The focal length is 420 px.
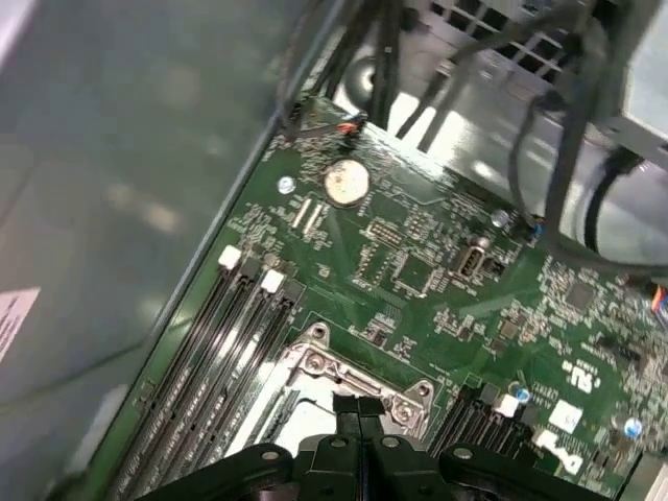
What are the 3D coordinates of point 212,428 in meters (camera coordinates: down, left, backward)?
(0.080, 0.056, -0.192)

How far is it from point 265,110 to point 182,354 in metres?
0.116

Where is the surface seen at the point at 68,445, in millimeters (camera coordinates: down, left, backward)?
(76, 107, -165)

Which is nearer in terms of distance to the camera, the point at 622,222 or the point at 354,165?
the point at 354,165

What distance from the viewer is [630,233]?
211 millimetres

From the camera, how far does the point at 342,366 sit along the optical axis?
0.189 m

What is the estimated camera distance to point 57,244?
0.087 m

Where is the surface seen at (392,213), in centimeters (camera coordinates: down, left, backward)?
(-2.0, -2.9, -19.5)

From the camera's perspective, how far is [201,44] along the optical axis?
0.307 ft

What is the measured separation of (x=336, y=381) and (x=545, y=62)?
0.580 feet

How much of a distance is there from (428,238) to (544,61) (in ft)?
0.322

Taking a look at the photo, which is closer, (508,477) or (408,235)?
(508,477)

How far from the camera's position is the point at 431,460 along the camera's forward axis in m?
0.100

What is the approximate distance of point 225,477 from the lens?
94 millimetres

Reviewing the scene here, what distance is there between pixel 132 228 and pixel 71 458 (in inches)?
5.15

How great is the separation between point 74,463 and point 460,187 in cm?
21.8

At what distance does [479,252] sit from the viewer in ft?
0.601

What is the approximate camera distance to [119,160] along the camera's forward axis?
0.089 meters

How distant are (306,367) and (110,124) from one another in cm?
13.8

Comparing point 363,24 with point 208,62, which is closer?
point 208,62

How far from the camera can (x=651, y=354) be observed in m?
0.198

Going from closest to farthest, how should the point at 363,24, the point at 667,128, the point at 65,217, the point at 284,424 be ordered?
the point at 65,217 → the point at 667,128 → the point at 284,424 → the point at 363,24

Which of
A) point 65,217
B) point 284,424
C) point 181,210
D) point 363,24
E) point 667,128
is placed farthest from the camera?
point 363,24
